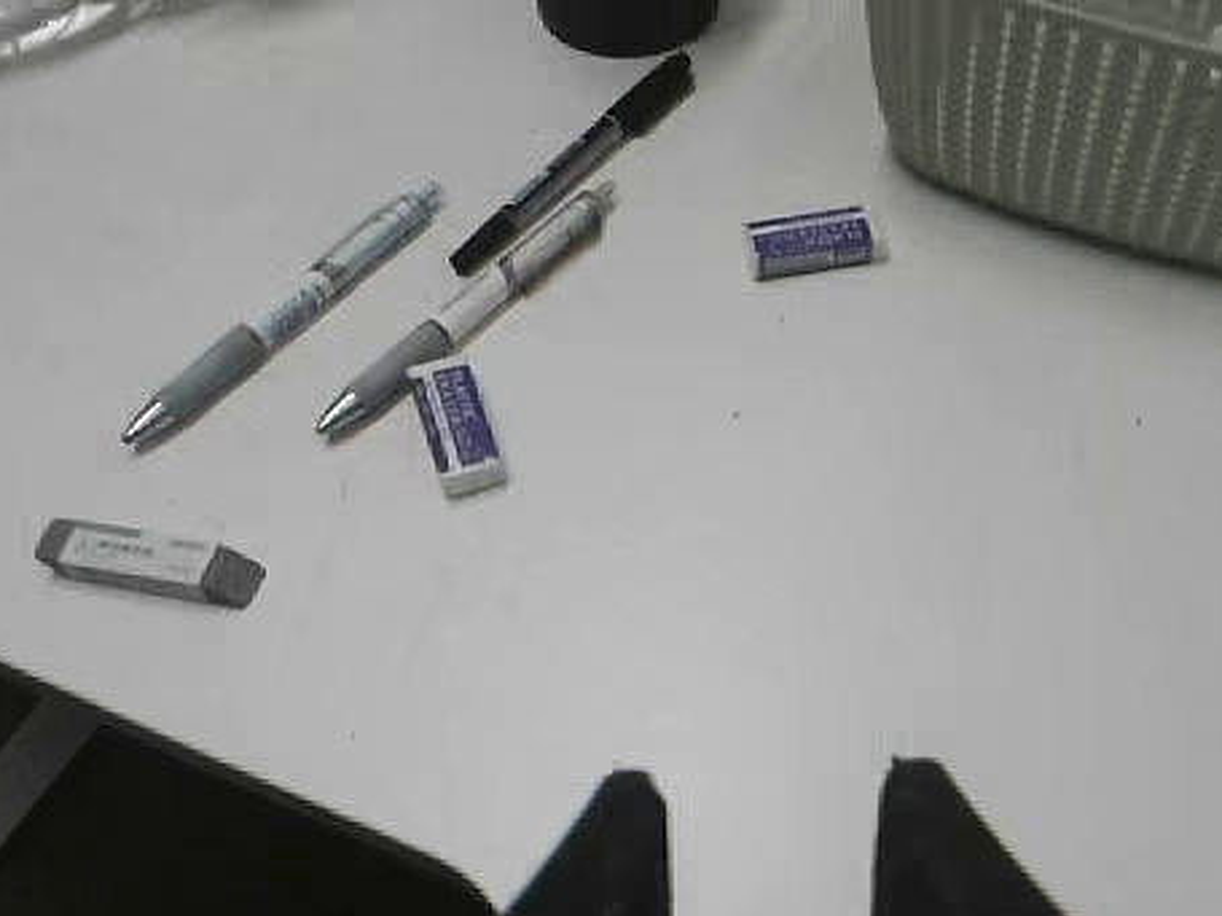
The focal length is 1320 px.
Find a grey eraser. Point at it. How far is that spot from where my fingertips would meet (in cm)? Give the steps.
Where the fingertips would meet: pixel (777, 872), depth ~ 12.1 cm
Grey eraser: pixel (143, 562), depth ~ 38.0 cm
Ahead = object depth - fingertip depth = 38.0 - 12.1 = 25.9 cm
Right of the fingertips ~ -18.4 cm
Down from the fingertips ~ -3.5 cm
Straight-line distance = sqrt(ahead**2 + right**2 + down**2) = sqrt(25.9**2 + (-18.4)**2 + (-3.5)**2) = 32.0 cm
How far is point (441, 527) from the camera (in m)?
0.40
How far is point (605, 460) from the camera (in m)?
0.42
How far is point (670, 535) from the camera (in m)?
0.40
